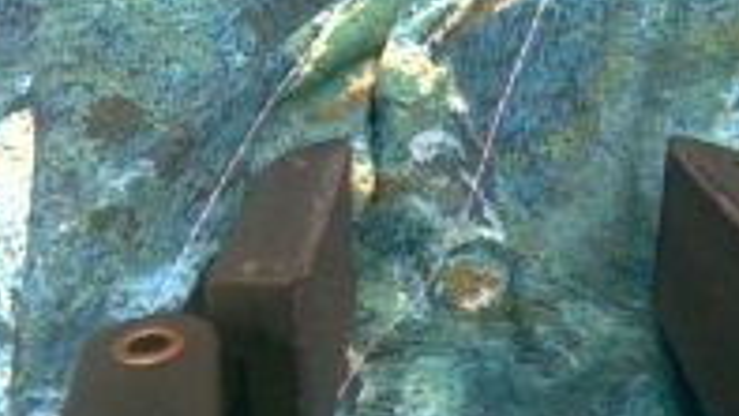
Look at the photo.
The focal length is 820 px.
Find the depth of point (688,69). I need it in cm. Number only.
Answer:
11.7
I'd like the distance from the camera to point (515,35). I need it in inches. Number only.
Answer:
4.9
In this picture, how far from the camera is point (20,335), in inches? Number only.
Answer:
4.4
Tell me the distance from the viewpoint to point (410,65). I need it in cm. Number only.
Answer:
12.2
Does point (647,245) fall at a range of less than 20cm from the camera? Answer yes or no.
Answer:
Yes
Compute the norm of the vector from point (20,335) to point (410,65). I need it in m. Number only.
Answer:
0.065
